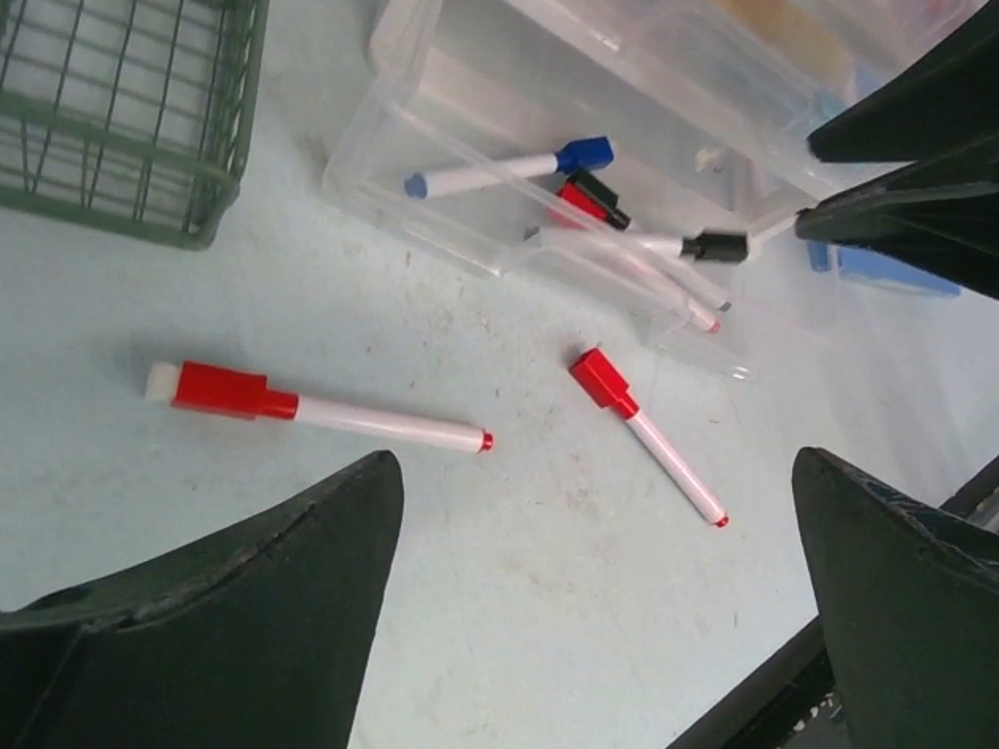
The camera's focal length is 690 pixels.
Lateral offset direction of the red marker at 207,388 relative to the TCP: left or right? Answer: Left
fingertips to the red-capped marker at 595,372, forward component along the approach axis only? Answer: 11.0 centimeters
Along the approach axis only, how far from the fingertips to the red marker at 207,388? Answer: 4.5 centimeters
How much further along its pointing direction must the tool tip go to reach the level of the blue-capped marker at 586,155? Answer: 19.7 centimeters
